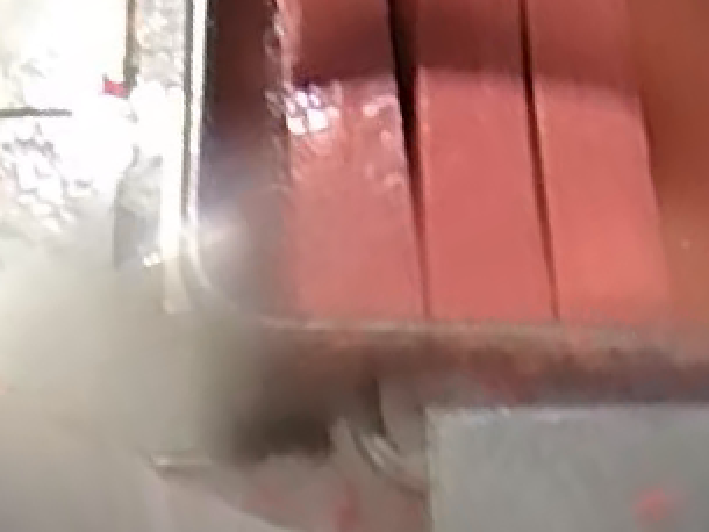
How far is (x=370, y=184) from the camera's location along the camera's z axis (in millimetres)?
1065

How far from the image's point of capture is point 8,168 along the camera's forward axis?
1.689 m

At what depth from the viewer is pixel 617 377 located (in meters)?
0.875

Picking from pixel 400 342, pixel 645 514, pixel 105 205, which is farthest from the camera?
pixel 105 205

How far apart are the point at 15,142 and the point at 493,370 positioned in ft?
3.285

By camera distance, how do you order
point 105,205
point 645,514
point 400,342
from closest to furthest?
point 645,514
point 400,342
point 105,205

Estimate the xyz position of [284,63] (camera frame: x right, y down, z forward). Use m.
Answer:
(-0.059, -0.172, 1.198)

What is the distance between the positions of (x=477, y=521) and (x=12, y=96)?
3.878 feet

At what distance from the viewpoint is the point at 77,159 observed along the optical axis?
67.92 inches

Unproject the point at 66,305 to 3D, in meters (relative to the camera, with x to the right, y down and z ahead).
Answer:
(-0.338, 0.046, 1.661)

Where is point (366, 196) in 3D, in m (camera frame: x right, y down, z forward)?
(0.009, -0.053, 1.065)

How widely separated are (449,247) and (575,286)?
98 mm

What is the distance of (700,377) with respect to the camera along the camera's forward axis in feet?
2.884

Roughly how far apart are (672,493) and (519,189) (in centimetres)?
38.6

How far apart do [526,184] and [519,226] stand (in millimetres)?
35

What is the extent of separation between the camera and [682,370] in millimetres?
880

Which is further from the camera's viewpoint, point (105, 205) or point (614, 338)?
point (105, 205)

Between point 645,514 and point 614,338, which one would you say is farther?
point 614,338

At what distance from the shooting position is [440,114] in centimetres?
110.2

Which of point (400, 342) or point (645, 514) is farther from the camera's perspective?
point (400, 342)

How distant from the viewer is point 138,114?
5.810 ft

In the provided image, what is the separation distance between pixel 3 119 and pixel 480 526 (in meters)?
1.147

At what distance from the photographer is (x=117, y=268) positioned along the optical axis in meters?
1.676
